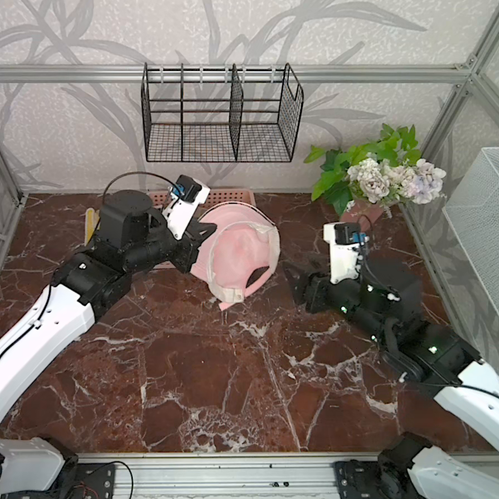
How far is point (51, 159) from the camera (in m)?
1.182
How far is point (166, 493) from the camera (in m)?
0.745
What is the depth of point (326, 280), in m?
0.621
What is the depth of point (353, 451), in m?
0.803
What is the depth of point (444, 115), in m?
1.047
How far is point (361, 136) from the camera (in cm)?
113.5
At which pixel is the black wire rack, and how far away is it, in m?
(192, 114), 1.075 m
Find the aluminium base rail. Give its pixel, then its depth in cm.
(193, 482), 76.6 cm
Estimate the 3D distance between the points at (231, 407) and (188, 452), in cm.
11.9
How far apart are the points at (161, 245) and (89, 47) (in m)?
0.575
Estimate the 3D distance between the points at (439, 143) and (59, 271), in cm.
104.7
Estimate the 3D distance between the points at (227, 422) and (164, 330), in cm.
24.3
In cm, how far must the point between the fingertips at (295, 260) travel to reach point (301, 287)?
8.9
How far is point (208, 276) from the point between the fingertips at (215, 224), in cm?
12.4
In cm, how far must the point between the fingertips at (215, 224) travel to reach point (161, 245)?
13.2
